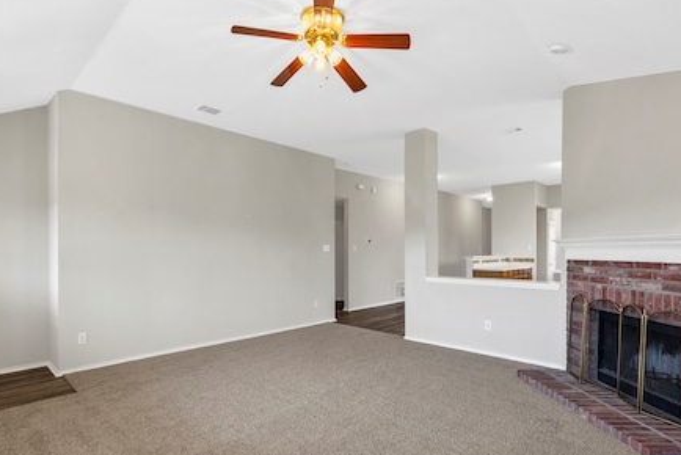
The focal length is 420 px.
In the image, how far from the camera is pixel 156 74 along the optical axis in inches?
139

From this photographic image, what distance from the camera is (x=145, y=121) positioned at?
440 cm

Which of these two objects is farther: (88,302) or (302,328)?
(302,328)

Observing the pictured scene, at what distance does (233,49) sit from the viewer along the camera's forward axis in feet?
10.1

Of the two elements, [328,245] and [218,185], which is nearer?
[218,185]

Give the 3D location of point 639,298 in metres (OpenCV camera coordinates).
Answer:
(2.13, 0.52, 3.12)

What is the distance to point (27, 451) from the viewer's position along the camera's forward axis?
2.37 meters

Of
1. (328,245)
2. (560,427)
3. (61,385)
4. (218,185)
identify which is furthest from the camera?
(328,245)

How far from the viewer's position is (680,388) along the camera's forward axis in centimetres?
287

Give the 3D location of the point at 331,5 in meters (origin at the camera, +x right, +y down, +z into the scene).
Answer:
(-0.05, -1.18, 2.25)

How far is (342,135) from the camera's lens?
17.9ft

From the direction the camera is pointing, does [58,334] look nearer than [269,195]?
Yes

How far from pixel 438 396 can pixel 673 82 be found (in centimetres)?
294

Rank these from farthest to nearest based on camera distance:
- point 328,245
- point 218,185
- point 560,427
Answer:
point 328,245 → point 218,185 → point 560,427

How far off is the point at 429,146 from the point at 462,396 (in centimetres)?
306

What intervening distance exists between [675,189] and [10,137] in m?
5.80

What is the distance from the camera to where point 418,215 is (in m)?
5.28

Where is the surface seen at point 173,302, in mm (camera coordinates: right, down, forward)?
(-1887, 838, 4570)

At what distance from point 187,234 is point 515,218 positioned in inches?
294

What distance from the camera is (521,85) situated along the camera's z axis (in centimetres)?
386

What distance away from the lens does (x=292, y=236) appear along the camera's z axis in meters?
6.01

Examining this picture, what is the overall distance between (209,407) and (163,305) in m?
1.78

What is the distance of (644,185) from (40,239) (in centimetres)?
546
